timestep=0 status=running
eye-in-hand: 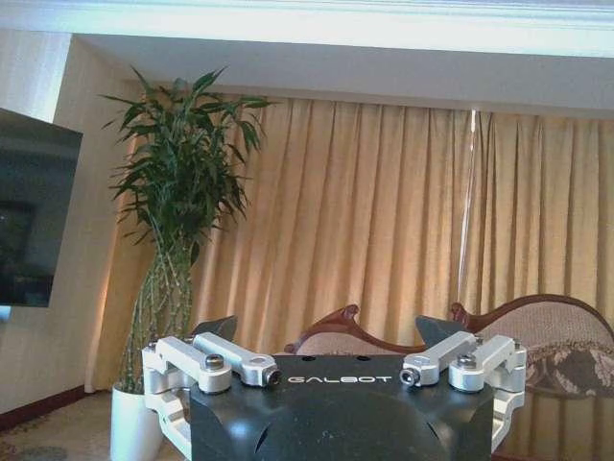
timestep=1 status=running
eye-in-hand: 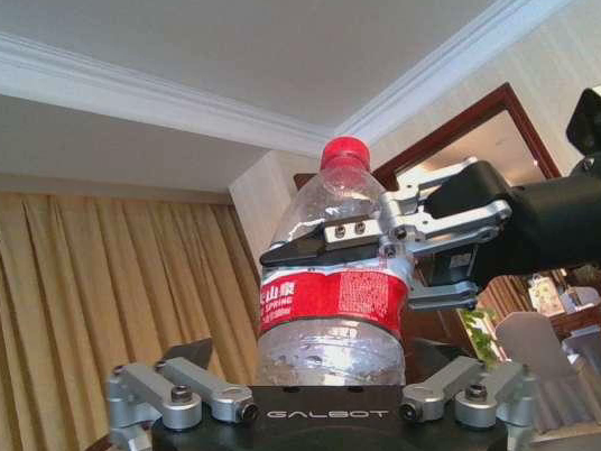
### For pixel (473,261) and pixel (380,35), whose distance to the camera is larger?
Pixel (380,35).

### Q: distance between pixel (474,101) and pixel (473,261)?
2.58 m.

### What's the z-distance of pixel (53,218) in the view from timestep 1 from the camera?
2.32 m.

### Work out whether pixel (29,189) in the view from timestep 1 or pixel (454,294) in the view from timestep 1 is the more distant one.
Pixel (29,189) in the view from timestep 1.

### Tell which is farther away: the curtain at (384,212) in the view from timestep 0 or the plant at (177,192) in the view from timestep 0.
The curtain.

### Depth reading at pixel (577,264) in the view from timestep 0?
2.51 m.

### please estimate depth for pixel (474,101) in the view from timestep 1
2.53 m.

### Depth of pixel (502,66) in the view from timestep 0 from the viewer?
2.07 m.

